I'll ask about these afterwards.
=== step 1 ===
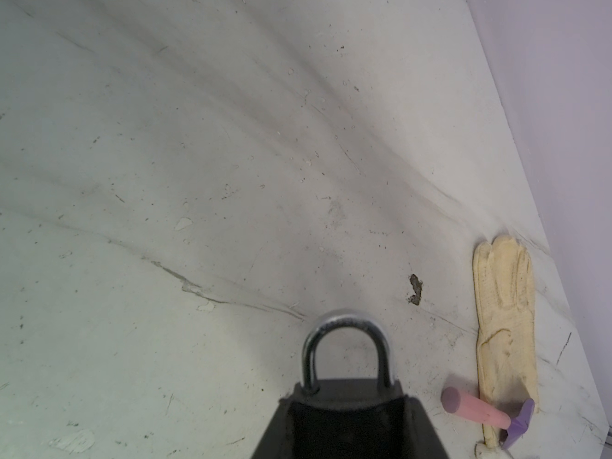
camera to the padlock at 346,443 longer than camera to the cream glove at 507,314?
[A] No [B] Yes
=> A
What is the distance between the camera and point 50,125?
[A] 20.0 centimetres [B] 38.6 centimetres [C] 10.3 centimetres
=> A
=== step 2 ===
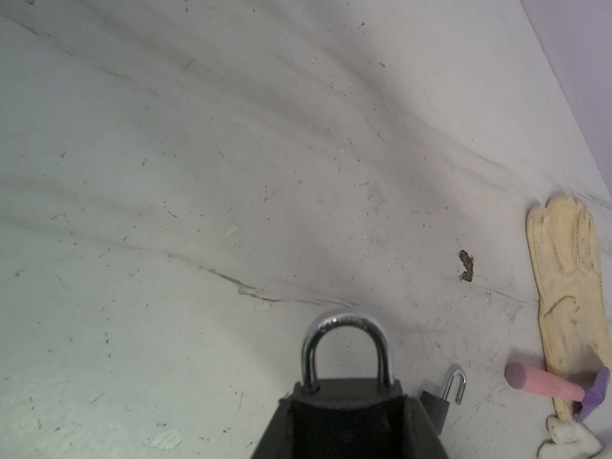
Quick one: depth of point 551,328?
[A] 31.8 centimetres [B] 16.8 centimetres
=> A
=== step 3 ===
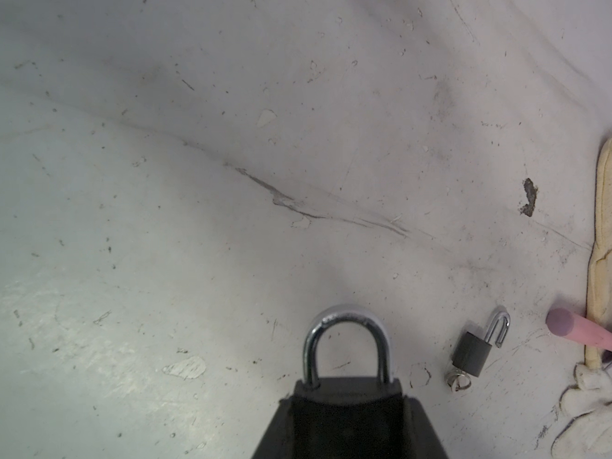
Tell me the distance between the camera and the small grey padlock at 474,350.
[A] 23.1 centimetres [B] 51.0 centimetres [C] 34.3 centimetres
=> A
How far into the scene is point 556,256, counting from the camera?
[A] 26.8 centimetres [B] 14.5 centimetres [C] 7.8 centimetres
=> A
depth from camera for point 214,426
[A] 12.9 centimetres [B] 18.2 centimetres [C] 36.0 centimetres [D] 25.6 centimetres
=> B
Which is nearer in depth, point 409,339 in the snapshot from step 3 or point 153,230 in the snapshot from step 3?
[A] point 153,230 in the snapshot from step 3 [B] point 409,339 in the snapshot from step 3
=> A
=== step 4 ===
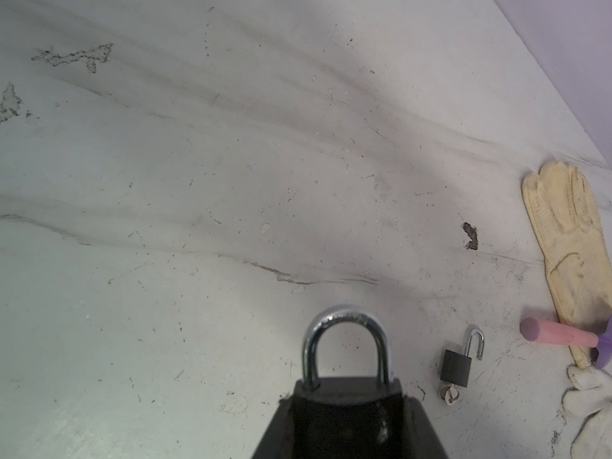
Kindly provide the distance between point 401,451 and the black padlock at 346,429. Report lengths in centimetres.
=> 1.7 centimetres
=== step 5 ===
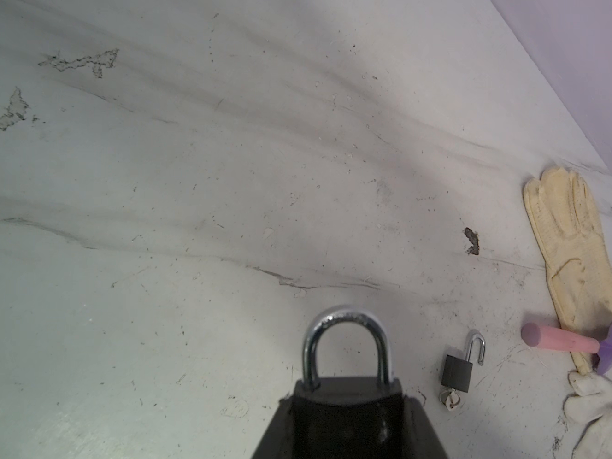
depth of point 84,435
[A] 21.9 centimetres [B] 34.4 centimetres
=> A
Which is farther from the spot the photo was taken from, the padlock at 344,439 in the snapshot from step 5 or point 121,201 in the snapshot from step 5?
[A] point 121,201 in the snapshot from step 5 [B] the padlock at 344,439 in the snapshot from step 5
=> A
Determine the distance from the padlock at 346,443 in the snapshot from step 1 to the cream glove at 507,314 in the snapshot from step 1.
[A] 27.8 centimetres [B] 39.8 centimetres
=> B
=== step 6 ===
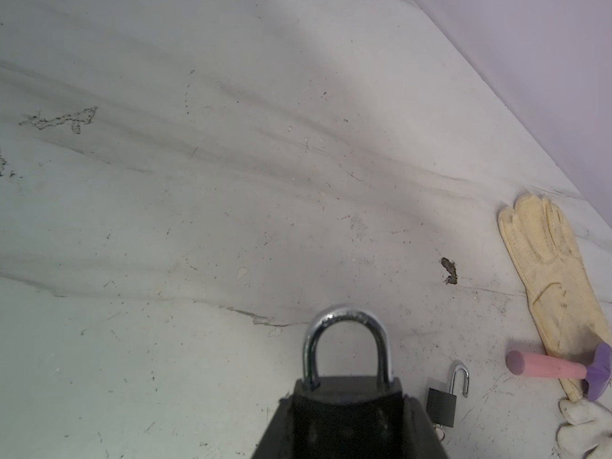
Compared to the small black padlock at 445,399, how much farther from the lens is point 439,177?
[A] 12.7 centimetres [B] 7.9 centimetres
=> B
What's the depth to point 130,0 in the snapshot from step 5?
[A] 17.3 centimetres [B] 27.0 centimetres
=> B
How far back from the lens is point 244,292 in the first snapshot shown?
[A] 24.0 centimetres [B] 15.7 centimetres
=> A
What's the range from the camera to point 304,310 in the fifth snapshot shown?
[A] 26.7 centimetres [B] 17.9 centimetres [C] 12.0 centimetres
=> A
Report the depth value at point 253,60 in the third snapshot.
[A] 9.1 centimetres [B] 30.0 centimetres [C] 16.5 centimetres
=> C
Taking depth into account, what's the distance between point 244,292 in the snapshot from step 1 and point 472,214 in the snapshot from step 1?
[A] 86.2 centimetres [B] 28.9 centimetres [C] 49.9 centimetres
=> B
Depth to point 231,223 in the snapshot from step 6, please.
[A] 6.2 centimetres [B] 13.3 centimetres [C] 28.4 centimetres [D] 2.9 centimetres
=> C
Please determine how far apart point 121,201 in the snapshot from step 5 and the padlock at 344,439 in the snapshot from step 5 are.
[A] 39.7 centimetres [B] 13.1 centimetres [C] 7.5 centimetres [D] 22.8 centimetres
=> D
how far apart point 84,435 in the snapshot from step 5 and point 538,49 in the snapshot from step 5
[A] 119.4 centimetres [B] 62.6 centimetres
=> B
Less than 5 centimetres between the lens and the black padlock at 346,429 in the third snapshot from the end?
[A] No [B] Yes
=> A
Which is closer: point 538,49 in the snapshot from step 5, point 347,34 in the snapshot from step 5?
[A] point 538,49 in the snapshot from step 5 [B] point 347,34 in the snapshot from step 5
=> B
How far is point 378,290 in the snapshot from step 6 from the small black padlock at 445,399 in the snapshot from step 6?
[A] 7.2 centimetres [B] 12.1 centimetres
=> B
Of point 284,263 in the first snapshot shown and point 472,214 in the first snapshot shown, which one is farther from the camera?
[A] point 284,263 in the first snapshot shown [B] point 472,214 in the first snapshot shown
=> B
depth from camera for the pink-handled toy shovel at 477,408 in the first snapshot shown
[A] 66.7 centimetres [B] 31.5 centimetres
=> B
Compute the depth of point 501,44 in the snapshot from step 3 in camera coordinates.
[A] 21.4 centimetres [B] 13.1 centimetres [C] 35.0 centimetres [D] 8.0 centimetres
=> A
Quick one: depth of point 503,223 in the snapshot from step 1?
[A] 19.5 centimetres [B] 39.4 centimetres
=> B
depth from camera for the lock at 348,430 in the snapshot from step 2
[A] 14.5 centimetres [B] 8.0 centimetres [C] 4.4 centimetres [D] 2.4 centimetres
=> B
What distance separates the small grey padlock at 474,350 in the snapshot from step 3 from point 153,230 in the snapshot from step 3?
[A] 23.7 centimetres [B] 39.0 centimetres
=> A
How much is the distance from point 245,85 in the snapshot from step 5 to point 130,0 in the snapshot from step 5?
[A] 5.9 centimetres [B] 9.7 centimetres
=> B
